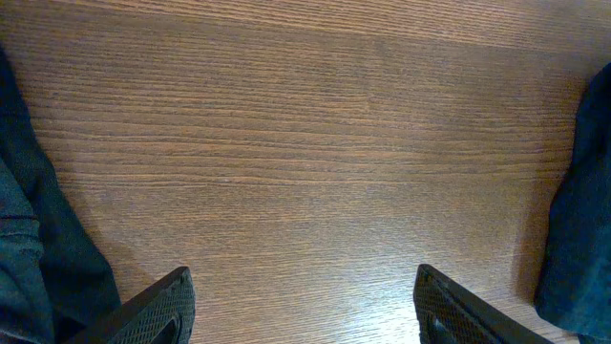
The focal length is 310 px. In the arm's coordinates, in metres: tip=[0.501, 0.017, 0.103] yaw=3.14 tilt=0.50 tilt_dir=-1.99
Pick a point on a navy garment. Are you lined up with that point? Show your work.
Navy garment: at (58, 288)
Spot straight below the gripper: (267, 223)
Error right in the image ≈ -0.115 m
Error up in the image ≈ -0.030 m
Image right, in the arm's axes = (cos(yaw), sin(yaw)) = (cos(3.14), sin(3.14)) = (-1.000, 0.002)
Image up, in the arm's axes = (-sin(yaw), cos(yaw)) = (-0.002, -1.000)
Move = error right · image right + error up · image up = -0.115 · (-1.000, 0.002) + (-0.030) · (-0.002, -1.000) = (0.115, 0.030) m
New position = tip + move = (0.501, 0.017) + (0.115, 0.030) = (0.616, 0.047) m
Length of the move = √(0.115² + 0.030²) = 0.119 m
Lined up (within 0.02 m)? 0.119 ≥ 0.02, so no
